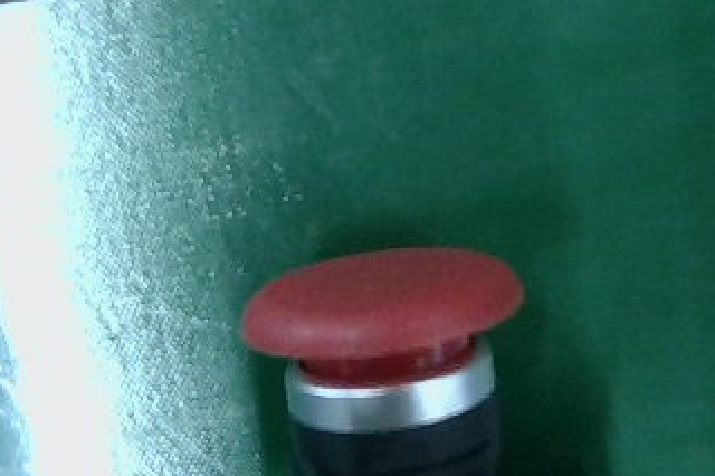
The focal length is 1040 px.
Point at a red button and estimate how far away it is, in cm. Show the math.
Location: (398, 313)
Edge pixels: (241, 321), (514, 308)
Apparent size = √((514 - 241)² + (321 - 308)²) = 273 px
True size ≈ 4.0 cm
Distance = focal length × true size / apparent size = 1040 × 4.0 / 273 = 15.2 cm
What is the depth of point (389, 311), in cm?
14.3
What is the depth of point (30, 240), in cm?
16.8
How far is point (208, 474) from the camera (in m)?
0.172
